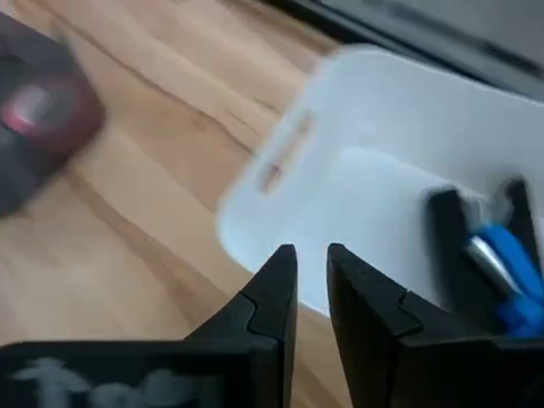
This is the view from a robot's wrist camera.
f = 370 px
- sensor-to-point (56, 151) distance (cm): 27.1
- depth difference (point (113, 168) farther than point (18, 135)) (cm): 4.0
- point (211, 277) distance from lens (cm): 23.4
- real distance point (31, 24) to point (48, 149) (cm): 20.2
